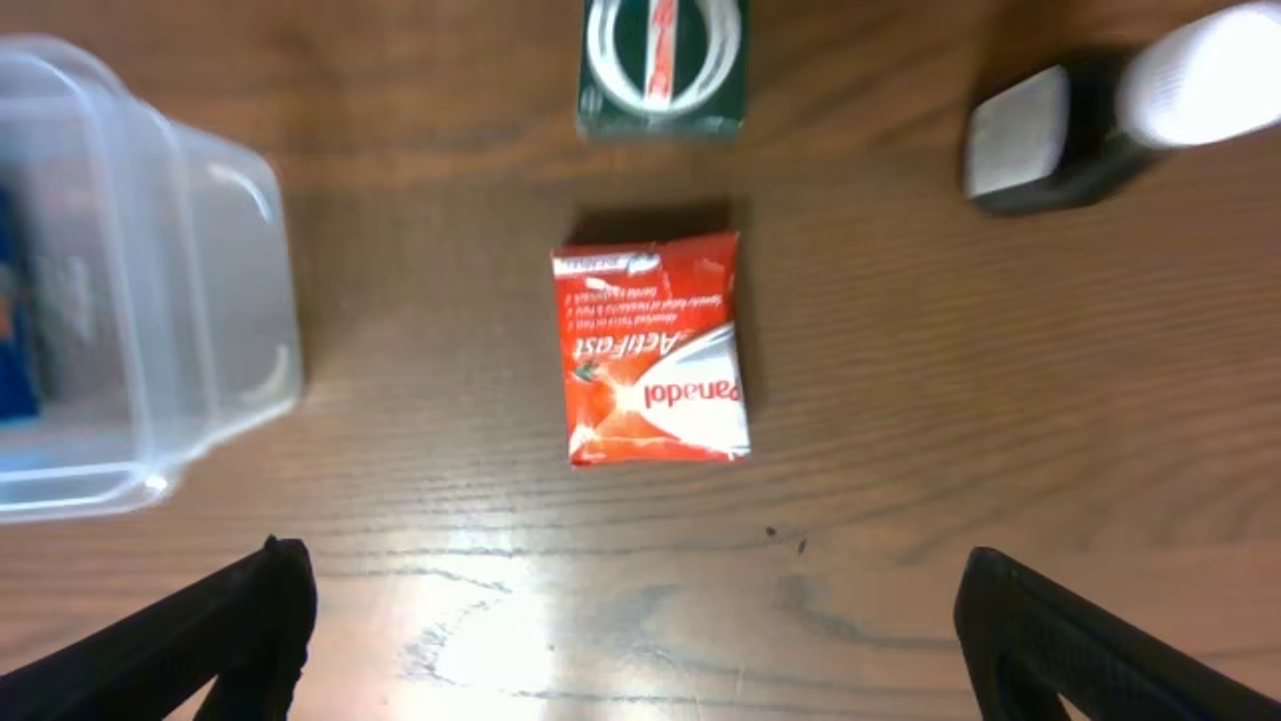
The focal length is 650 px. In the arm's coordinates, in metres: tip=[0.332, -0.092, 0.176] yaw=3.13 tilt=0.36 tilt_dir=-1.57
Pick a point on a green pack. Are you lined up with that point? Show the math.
Green pack: pixel (665, 47)
Going straight down, the gripper lands at: (639, 421)
Offset right in the image ≈ 0.009 m
Offset up in the image ≈ 0.138 m
Image right, in the arm's axes = (cos(yaw), sin(yaw)) = (cos(3.13), sin(3.13)) = (-1.000, 0.012)
Image up, in the arm's axes = (-sin(yaw), cos(yaw)) = (-0.012, -1.000)
Move = offset right · image right + offset up · image up = 0.009 · (-1.000, 0.012) + 0.138 · (-0.012, -1.000) = (-0.011, -0.138) m
Goal = tip + move = (0.332, -0.092) + (-0.011, -0.138) = (0.321, -0.230) m
Length of the move = √((-0.011)² + (-0.138)²) = 0.138 m
Lined up (within 0.02 m)? 0.138 ≥ 0.02, so no
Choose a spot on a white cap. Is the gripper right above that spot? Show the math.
White cap: pixel (1197, 99)
Going straight down, the gripper lands at: (639, 421)
Offset right in the image ≈ 0.140 m
Offset up in the image ≈ 0.095 m
Image right, in the arm's axes = (cos(yaw), sin(yaw)) = (cos(3.13), sin(3.13)) = (-1.000, 0.012)
Image up, in the arm's axes = (-sin(yaw), cos(yaw)) = (-0.012, -1.000)
Move = offset right · image right + offset up · image up = 0.140 · (-1.000, 0.012) + 0.095 · (-0.012, -1.000) = (-0.141, -0.093) m
Goal = tip + move = (0.332, -0.092) + (-0.141, -0.093) = (0.191, -0.185) m
Length of the move = √((-0.141)² + (-0.093)²) = 0.169 m
Lined up (within 0.02 m)? 0.169 ≥ 0.02, so no
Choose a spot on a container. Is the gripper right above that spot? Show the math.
Container: pixel (145, 199)
Going straight down, the gripper lands at: (639, 421)
Offset right in the image ≈ -0.211 m
Offset up in the image ≈ 0.088 m
Image right, in the arm's axes = (cos(yaw), sin(yaw)) = (cos(3.13), sin(3.13)) = (-1.000, 0.012)
Image up, in the arm's axes = (-sin(yaw), cos(yaw)) = (-0.012, -1.000)
Move = offset right · image right + offset up · image up = -0.211 · (-1.000, 0.012) + 0.088 · (-0.012, -1.000) = (0.210, -0.091) m
Goal = tip + move = (0.332, -0.092) + (0.210, -0.091) = (0.542, -0.183) m
Length of the move = √(0.210² + (-0.091)²) = 0.229 m
Lined up (within 0.02 m)? 0.229 ≥ 0.02, so no
